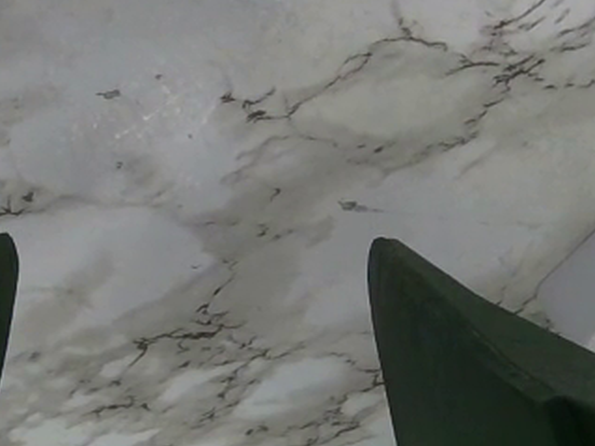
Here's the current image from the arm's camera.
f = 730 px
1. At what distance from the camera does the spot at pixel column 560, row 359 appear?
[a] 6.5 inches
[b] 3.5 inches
[b] 3.5 inches
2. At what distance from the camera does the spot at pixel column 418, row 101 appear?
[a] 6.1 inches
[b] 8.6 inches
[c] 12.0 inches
[b] 8.6 inches
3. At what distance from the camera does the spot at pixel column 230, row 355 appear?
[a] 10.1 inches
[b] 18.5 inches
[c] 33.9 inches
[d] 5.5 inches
[a] 10.1 inches
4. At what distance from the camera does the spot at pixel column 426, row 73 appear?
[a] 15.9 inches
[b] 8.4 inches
[b] 8.4 inches
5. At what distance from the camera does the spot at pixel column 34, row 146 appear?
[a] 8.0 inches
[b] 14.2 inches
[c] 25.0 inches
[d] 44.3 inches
[a] 8.0 inches
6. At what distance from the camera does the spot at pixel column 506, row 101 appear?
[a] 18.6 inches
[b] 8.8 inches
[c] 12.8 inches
[b] 8.8 inches
